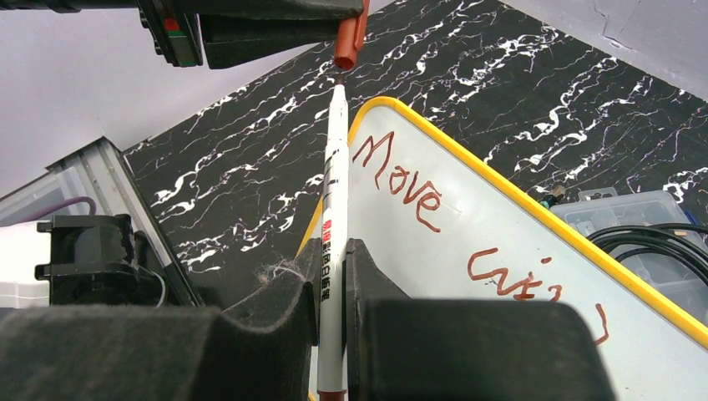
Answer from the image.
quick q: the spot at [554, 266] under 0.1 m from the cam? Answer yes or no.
No
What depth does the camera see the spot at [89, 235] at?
The spot at [89, 235] appears at a camera distance of 0.325 m.
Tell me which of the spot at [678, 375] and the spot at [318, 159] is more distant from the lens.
Of the pair the spot at [678, 375] and the spot at [318, 159], the one farther out is the spot at [318, 159].
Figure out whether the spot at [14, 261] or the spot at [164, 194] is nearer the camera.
From the camera's viewpoint, the closer of the spot at [164, 194] and the spot at [14, 261] is the spot at [14, 261].
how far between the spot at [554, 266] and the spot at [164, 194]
A straight line from the spot at [554, 266] to the spot at [164, 194] would be 0.505 m long.
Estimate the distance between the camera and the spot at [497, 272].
The distance between the lens and the spot at [497, 272] is 0.198 m.
